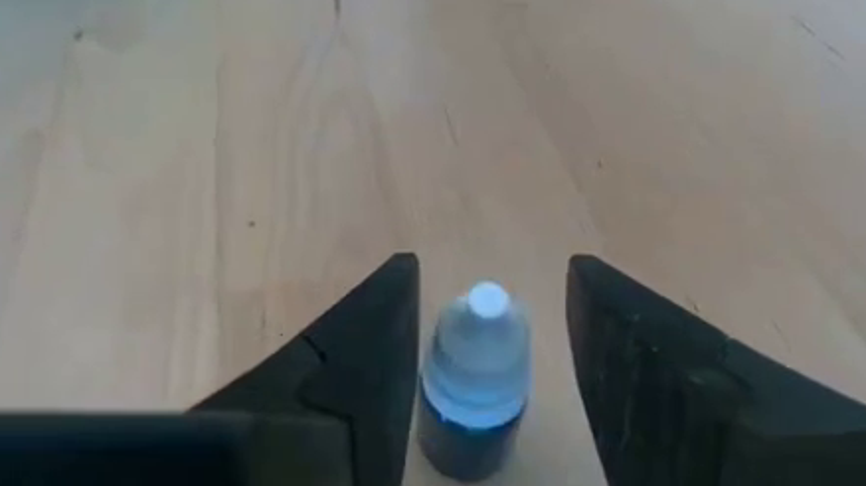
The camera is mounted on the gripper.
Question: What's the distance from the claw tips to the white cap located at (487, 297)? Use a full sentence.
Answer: The white cap located at (487, 297) sits 0.014 metres from the gripper's fingertips.

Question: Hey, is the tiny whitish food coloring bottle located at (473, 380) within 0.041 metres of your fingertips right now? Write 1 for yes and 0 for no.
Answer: 1

